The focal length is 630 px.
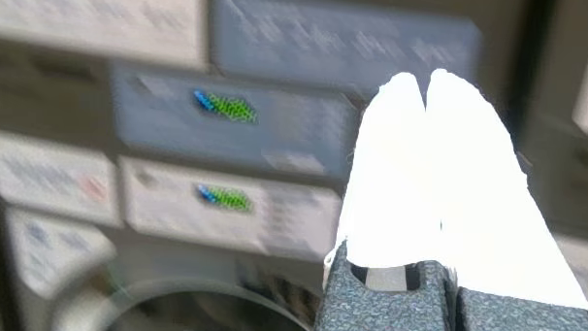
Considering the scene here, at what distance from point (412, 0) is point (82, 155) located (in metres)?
0.47

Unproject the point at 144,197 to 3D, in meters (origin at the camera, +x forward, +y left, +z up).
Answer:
(0.863, 0.190, -0.039)

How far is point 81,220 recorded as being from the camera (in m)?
0.92

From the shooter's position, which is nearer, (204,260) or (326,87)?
(326,87)

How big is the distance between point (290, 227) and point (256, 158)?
0.358ft

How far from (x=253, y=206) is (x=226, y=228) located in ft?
0.18

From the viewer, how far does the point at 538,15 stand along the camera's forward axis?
65.8 centimetres

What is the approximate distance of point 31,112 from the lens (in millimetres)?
838

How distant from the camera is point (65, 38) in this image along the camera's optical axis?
0.76 meters

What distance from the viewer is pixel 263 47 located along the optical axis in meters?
0.71

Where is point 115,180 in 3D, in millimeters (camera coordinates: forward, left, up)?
(858, 225, -17)

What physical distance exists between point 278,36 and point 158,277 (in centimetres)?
42.7

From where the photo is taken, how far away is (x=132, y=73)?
76.3 centimetres

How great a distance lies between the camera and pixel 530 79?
688 millimetres

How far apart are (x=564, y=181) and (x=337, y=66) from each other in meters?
0.29

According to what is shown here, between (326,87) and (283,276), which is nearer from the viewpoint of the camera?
(326,87)

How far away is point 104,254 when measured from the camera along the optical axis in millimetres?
941

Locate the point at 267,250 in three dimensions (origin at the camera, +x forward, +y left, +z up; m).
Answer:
(0.866, 0.032, -0.111)

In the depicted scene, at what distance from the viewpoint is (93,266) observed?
0.96 metres

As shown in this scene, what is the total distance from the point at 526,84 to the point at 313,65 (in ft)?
0.79
